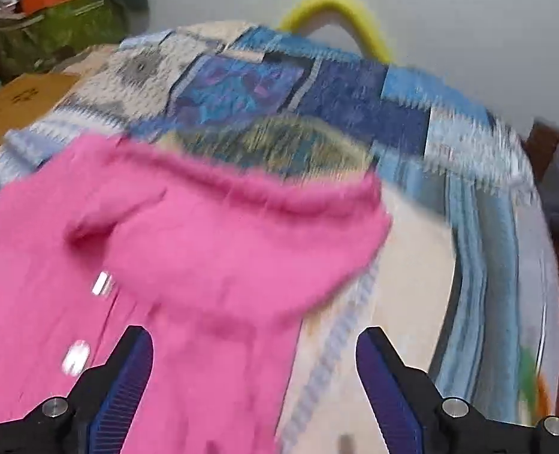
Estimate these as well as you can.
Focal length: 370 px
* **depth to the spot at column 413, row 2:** 1.071 metres
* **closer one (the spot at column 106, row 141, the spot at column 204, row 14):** the spot at column 106, row 141
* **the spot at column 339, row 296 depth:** 0.247 metres
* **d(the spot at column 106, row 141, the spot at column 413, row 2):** 1.207 metres
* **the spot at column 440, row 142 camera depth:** 0.463 metres
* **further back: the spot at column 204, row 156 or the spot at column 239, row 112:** the spot at column 239, row 112
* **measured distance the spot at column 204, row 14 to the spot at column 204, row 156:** 1.358 metres
